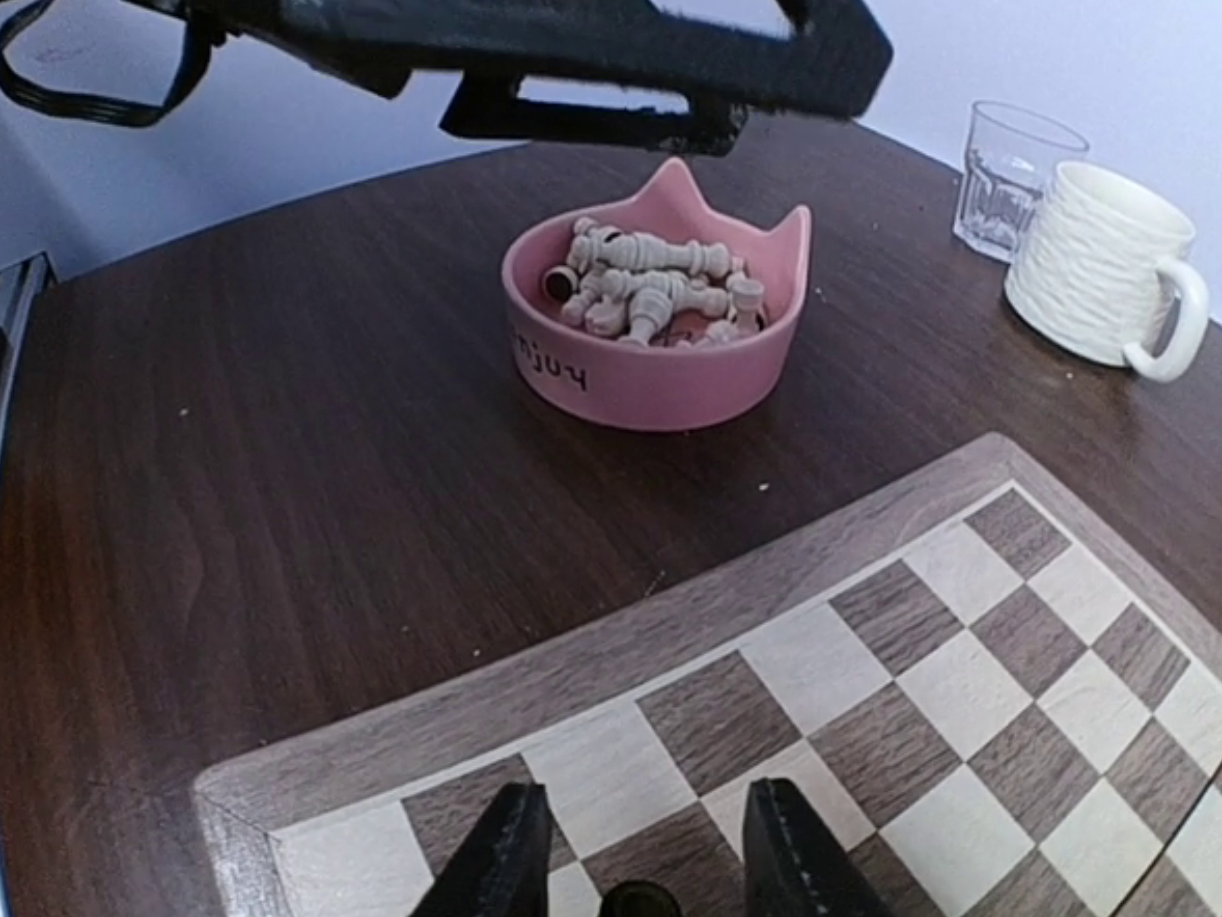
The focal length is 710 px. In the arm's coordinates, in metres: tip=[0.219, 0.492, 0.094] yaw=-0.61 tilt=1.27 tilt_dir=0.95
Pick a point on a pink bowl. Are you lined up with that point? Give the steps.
Pink bowl: pixel (611, 382)
Going straight down, the gripper lands at: (637, 892)
Offset right in the image ≈ -0.009 m
Offset up in the image ≈ 0.173 m
Image right, in the arm's axes = (cos(yaw), sin(yaw)) = (cos(-0.61), sin(-0.61)) = (0.820, -0.573)
Image up, in the arm's axes = (-sin(yaw), cos(yaw)) = (0.573, 0.820)
Move = offset right × image right + offset up × image up = -0.009 × (0.820, -0.573) + 0.173 × (0.573, 0.820) = (0.092, 0.147) m
New position = tip + move = (0.219, 0.492) + (0.092, 0.147) = (0.311, 0.639) m
Length of the move = √(0.092² + 0.147²) = 0.173 m
Lined up (within 0.02 m)? 0.173 ≥ 0.02, so no
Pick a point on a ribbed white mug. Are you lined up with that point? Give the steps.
Ribbed white mug: pixel (1098, 272)
Going straight down, the gripper lands at: (637, 892)
Offset right in the image ≈ 0.238 m
Offset up in the image ≈ 0.251 m
Image right, in the arm's axes = (cos(yaw), sin(yaw)) = (cos(-0.61), sin(-0.61)) = (0.820, -0.573)
Image up, in the arm's axes = (-sin(yaw), cos(yaw)) = (0.573, 0.820)
Move = offset right × image right + offset up × image up = 0.238 × (0.820, -0.573) + 0.251 × (0.573, 0.820) = (0.339, 0.069) m
New position = tip + move = (0.219, 0.492) + (0.339, 0.069) = (0.558, 0.561) m
Length of the move = √(0.339² + 0.069²) = 0.346 m
Lined up (within 0.02 m)? 0.346 ≥ 0.02, so no
